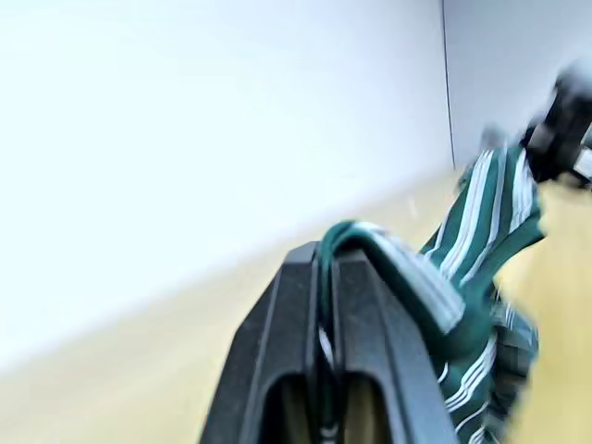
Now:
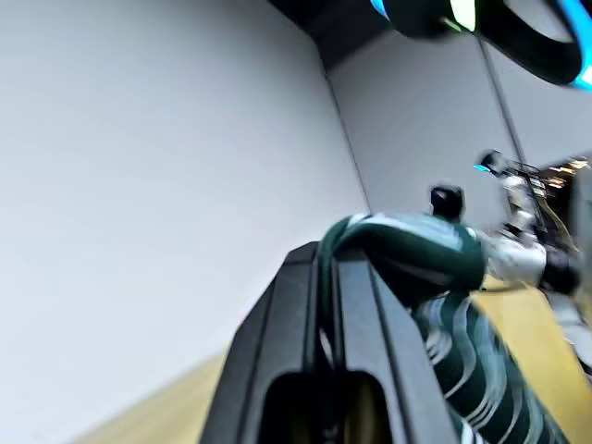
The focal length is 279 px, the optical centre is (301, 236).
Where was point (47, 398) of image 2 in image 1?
[138, 238]
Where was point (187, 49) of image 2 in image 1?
out of view
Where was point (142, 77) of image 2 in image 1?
out of view
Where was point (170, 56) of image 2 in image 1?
out of view
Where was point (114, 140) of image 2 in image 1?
out of view
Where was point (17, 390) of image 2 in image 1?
[112, 227]
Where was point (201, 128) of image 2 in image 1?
out of view
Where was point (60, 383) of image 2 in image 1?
[149, 228]
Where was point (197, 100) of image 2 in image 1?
out of view
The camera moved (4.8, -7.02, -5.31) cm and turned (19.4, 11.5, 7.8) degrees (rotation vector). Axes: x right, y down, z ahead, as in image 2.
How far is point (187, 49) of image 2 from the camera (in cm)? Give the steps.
Same point in image 1: out of view, so can't triangulate
Depth ≈ 115.3 cm
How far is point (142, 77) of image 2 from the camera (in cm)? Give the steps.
Same point in image 1: out of view, so can't triangulate
Depth ≈ 96.7 cm
